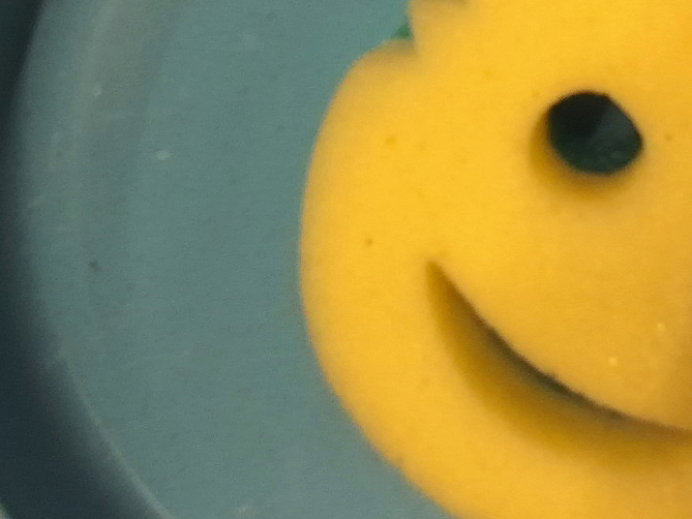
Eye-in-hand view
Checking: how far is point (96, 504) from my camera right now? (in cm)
22.7 cm
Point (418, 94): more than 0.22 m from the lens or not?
no
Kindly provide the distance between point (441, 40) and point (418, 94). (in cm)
0.8 cm
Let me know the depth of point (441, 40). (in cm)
15.3 cm
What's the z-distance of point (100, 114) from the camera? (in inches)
7.7 in
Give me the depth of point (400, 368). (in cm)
16.7 cm
